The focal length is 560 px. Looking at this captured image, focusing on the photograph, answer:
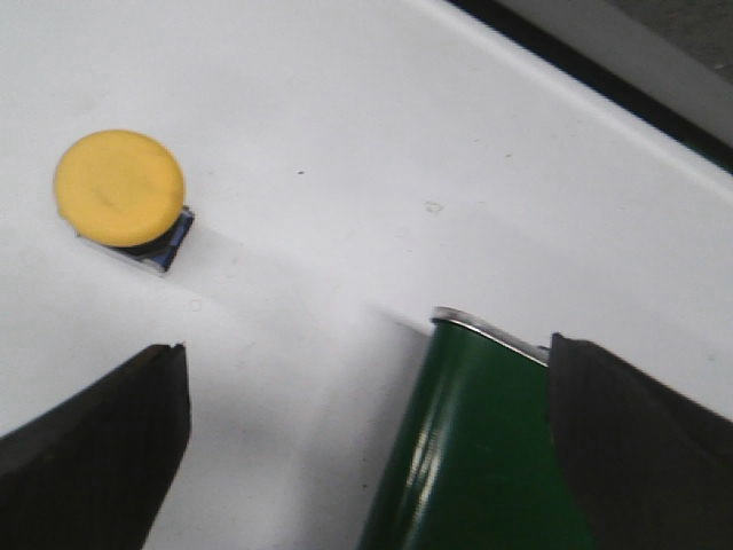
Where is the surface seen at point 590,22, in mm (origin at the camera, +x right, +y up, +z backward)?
(119, 122, -303)

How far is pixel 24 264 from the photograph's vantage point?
0.758ft

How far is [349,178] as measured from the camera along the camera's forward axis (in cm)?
28.2

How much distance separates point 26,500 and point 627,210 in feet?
1.079

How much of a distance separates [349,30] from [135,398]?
0.254 meters

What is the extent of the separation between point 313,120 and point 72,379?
0.519ft

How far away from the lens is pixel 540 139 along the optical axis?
32.0cm

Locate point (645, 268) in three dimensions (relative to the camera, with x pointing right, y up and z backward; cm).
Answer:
(15.9, -1.1, -32.3)

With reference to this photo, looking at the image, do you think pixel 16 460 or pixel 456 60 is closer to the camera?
pixel 16 460

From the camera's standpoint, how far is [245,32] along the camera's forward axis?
0.924 feet

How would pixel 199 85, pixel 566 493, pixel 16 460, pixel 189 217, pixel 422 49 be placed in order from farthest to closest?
pixel 422 49
pixel 199 85
pixel 189 217
pixel 566 493
pixel 16 460

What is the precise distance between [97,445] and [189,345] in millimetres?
170

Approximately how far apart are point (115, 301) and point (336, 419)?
109 millimetres

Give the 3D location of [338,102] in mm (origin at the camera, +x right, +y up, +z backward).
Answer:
(-15, 75, -289)

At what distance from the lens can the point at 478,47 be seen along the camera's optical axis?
32.1 centimetres

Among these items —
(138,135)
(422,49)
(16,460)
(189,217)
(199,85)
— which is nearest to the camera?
(16,460)

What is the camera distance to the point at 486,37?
325 mm

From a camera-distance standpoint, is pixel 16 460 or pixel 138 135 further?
pixel 138 135

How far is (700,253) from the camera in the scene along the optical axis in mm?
337

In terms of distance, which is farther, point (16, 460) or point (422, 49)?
point (422, 49)

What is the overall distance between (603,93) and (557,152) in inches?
2.21

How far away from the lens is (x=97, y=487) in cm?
7.9

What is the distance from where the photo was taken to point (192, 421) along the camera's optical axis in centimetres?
23.8
